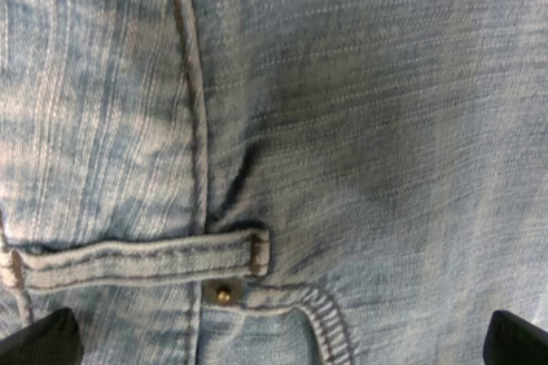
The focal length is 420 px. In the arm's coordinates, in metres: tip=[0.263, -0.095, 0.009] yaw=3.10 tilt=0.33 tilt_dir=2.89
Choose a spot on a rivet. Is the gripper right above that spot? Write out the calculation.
Rivet: pixel (222, 294)
Where the gripper would land: (256, 271)
Error right in the picture: about -0.010 m
Error up in the picture: about -0.006 m
Picture right, in the arm's axes = (cos(yaw), sin(yaw)) = (cos(3.10), sin(3.10)) = (-0.999, 0.042)
Picture up, in the arm's axes = (-sin(yaw), cos(yaw)) = (-0.042, -0.999)
Move = error right * picture right + error up * picture up = -0.010 * (-0.999, 0.042) + (-0.006) * (-0.042, -0.999) = (0.010, 0.006) m
New position = tip + move = (0.263, -0.095) + (0.010, 0.006) = (0.273, -0.089) m
Length of the move = sqrt(0.010^2 + 0.006^2) = 0.012 m
Lined up (within 0.02 m)? 0.012 < 0.02, so yes
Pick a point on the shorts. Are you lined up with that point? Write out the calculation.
Shorts: pixel (390, 144)
Where the gripper would land: (256, 271)
Error right in the picture: about 0.037 m
Error up in the picture: about 0.032 m
Picture right, in the arm's axes = (cos(yaw), sin(yaw)) = (cos(3.10), sin(3.10)) = (-0.999, 0.042)
Picture up, in the arm's axes = (-sin(yaw), cos(yaw)) = (-0.042, -0.999)
Move = error right * picture right + error up * picture up = 0.037 * (-0.999, 0.042) + 0.032 * (-0.042, -0.999) = (-0.038, -0.030) m
New position = tip + move = (0.263, -0.095) + (-0.038, -0.030) = (0.225, -0.125) m
Length of the move = sqrt((-0.038)^2 + (-0.030)^2) = 0.048 m
Lined up (within 0.02 m)? 0.048 >= 0.02, so no
